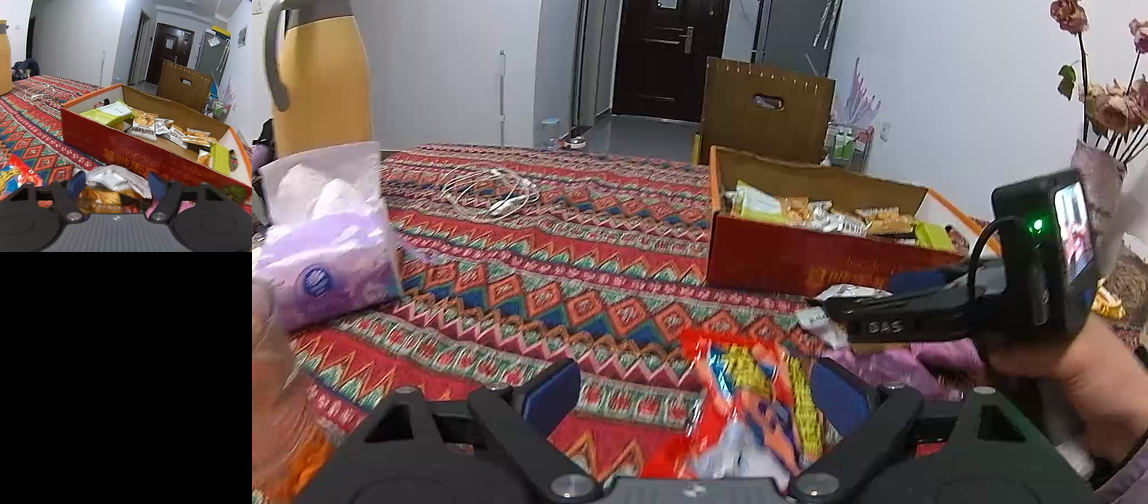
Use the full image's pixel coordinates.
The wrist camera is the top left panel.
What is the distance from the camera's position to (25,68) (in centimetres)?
166.2

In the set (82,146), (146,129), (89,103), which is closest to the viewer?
(82,146)

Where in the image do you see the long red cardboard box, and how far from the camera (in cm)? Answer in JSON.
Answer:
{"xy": [136, 153], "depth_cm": 18.0}

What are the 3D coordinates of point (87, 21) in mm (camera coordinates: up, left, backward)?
(2139, 741, -2286)

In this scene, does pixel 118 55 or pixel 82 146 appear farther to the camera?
pixel 118 55

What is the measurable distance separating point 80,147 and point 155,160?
123mm

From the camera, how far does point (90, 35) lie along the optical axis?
7.845 feet

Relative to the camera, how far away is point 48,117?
299mm

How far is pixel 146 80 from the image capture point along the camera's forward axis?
176.53 inches

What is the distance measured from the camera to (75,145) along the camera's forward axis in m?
0.228

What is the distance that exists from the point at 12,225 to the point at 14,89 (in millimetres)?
614

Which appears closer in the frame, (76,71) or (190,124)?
(190,124)

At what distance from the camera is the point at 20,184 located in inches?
4.76

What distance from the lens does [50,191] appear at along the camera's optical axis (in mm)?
72

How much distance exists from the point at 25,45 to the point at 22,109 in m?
2.584

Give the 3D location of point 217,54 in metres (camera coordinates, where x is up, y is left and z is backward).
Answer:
(1.362, -1.689, -2.026)

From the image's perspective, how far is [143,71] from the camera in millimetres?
4180

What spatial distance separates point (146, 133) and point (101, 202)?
0.189m
